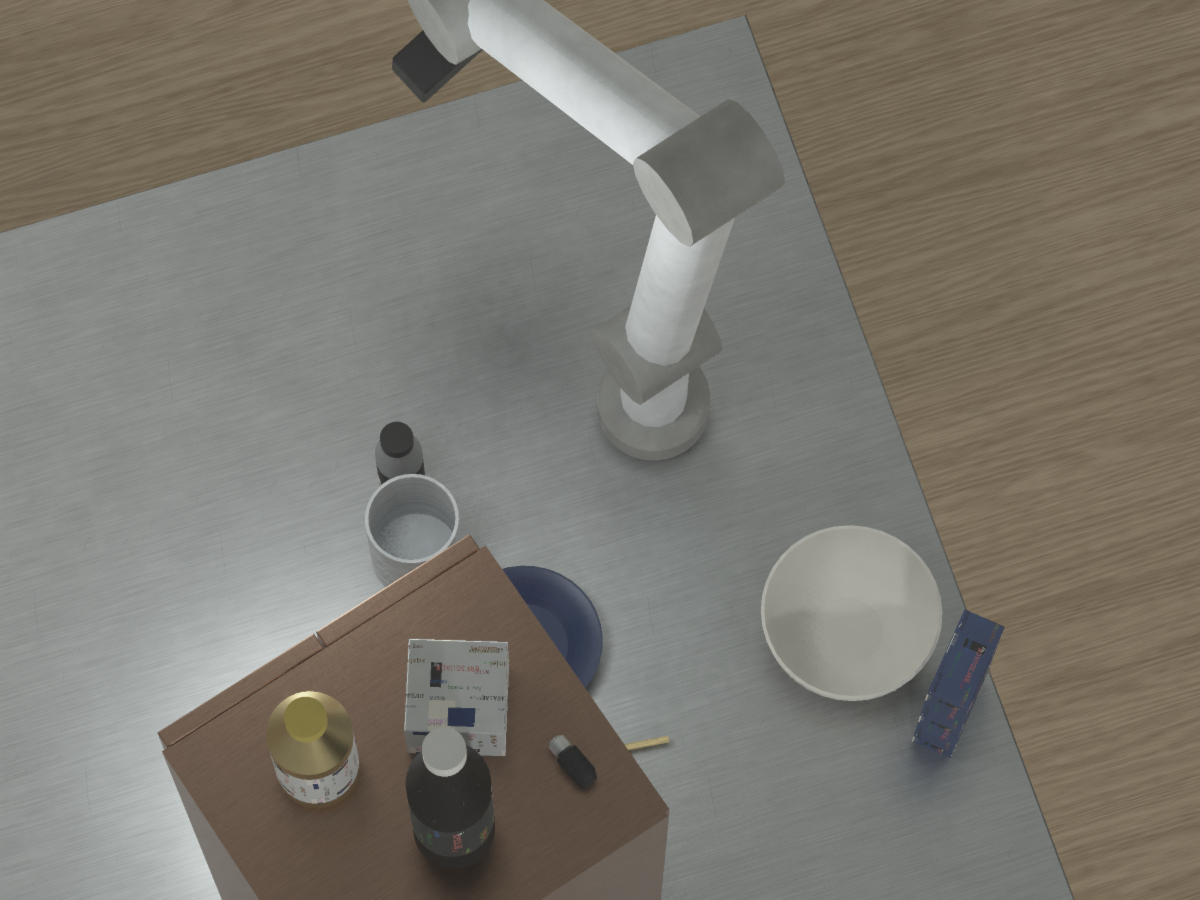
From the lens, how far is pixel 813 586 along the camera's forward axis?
11.385 ft

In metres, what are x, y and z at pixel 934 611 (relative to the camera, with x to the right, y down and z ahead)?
(0.301, 0.146, 3.421)

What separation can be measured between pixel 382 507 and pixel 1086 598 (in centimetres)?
126.0

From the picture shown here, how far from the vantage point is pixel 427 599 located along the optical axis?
2846 millimetres

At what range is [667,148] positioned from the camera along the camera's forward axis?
288.2 cm

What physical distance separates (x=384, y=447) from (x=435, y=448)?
0.15 meters

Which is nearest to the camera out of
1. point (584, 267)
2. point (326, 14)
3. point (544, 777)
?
point (544, 777)

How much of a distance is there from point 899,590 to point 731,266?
0.36 metres

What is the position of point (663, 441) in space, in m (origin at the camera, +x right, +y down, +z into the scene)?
(0.058, -0.008, 3.492)

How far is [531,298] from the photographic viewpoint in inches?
140.75

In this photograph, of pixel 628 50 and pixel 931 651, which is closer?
pixel 931 651

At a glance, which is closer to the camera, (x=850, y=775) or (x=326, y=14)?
(x=850, y=775)

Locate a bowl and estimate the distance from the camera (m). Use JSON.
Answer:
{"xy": [851, 613], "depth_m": 3.471}

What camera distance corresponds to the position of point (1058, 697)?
173.04 inches

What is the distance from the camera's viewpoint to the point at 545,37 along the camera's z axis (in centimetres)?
301.0

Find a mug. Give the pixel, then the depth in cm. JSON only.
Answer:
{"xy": [409, 524], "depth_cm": 349.6}

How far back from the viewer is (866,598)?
136.79 inches

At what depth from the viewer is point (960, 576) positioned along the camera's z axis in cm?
444.3

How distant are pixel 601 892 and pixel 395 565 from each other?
58.6 centimetres
